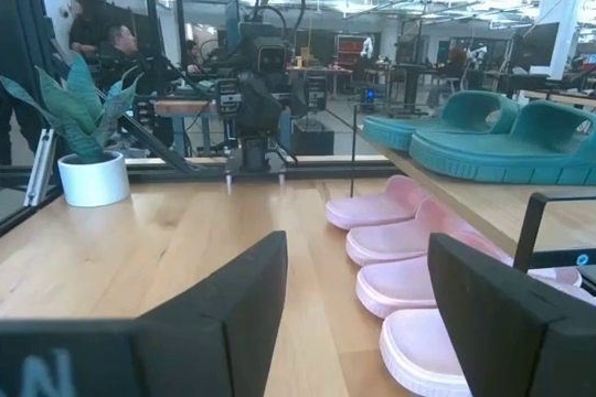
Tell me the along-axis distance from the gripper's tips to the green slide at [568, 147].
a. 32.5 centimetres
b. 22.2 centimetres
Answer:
b.
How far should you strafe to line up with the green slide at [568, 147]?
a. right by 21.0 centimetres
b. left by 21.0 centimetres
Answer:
a.
